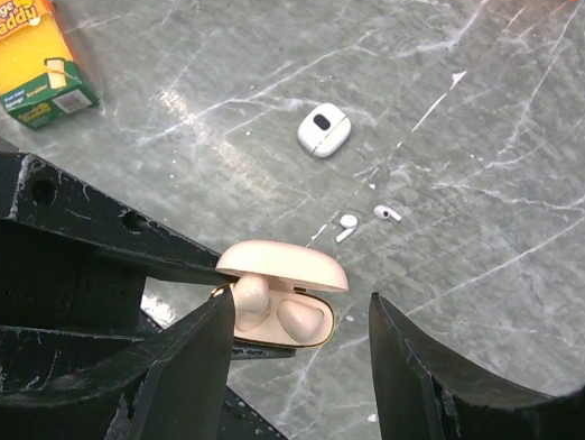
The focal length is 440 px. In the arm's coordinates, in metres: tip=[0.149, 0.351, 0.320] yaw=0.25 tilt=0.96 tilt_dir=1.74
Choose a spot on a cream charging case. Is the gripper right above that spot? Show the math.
Cream charging case: at (295, 269)
Where the gripper would land: (293, 301)
Gap right in the image ≈ 0.000 m
Gap up in the image ≈ 0.012 m
Image right, in the arm's axes = (cos(yaw), sin(yaw)) = (cos(0.25), sin(0.25)) = (0.969, 0.247)
Image up, in the arm's axes = (-sin(yaw), cos(yaw)) = (-0.247, 0.969)
Move = gap right × image right + gap up × image up = 0.000 × (0.969, 0.247) + 0.012 × (-0.247, 0.969) = (-0.003, 0.012) m
New position = tip + move = (0.149, 0.351) + (-0.003, 0.012) = (0.146, 0.363) m
Distance to move = √((-0.003)² + 0.012²) = 0.012 m
Lined up (within 0.02 m)? 0.012 < 0.02, so yes
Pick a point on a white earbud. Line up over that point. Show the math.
White earbud: at (349, 221)
Where the gripper would land: (293, 301)
Gap right in the image ≈ 0.074 m
Gap up in the image ≈ 0.071 m
Image right, in the arm's axes = (cos(yaw), sin(yaw)) = (cos(0.25), sin(0.25)) = (0.969, 0.247)
Image up, in the arm's axes = (-sin(yaw), cos(yaw)) = (-0.247, 0.969)
Move = gap right × image right + gap up × image up = 0.074 × (0.969, 0.247) + 0.071 × (-0.247, 0.969) = (0.054, 0.087) m
New position = tip + move = (0.149, 0.351) + (0.054, 0.087) = (0.203, 0.438) m
Distance to move = √(0.054² + 0.087²) = 0.102 m
Lined up to begin with (within 0.02 m)? 0.102 ≥ 0.02, so no
